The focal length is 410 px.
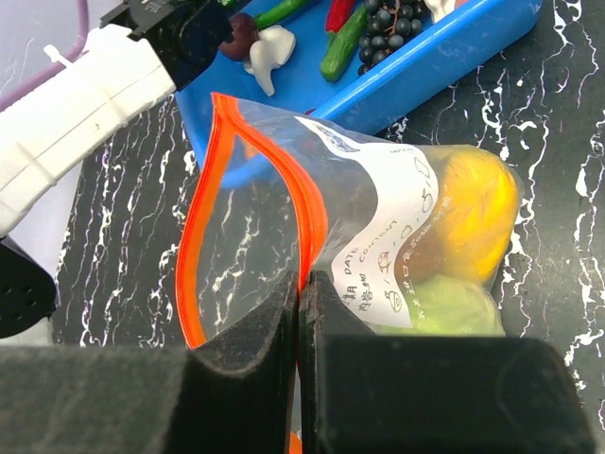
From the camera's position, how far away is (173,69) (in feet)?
1.157

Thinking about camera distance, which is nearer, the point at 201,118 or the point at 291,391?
the point at 291,391

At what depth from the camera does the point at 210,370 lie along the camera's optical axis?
0.042 m

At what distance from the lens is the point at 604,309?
33.6cm

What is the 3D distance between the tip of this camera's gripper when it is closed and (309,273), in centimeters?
1.3

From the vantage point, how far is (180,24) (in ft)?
1.118

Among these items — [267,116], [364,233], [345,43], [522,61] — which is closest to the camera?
[364,233]

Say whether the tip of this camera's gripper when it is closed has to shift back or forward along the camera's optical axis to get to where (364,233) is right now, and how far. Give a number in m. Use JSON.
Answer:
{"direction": "forward", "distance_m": 0.026}

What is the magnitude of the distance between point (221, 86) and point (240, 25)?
0.083 metres

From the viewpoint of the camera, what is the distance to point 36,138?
0.303 m

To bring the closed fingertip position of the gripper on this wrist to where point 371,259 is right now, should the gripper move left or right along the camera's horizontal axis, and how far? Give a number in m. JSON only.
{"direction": "right", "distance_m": 0.030}

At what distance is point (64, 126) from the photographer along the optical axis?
0.313 m

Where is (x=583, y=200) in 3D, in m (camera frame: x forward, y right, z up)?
(0.360, 0.258, 0.024)

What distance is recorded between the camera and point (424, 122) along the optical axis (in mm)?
448

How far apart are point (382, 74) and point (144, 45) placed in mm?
194

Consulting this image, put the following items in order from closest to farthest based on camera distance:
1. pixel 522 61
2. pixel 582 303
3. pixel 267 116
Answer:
1. pixel 267 116
2. pixel 582 303
3. pixel 522 61

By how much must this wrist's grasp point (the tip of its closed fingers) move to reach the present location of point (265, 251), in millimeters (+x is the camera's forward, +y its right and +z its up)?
(50, -18, 7)

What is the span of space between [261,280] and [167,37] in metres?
0.243

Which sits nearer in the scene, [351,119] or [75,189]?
[351,119]

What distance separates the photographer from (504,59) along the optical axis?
16.50 inches

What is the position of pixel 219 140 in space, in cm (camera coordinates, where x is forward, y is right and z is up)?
(19.4, -3.8, 4.0)

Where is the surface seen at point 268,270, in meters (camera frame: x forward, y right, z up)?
(0.198, -0.016, -0.021)

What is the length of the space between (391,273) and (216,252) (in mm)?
90

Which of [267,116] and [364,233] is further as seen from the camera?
[267,116]

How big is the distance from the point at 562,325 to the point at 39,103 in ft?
1.501

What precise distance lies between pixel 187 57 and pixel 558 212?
14.19 inches

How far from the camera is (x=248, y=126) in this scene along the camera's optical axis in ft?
0.603
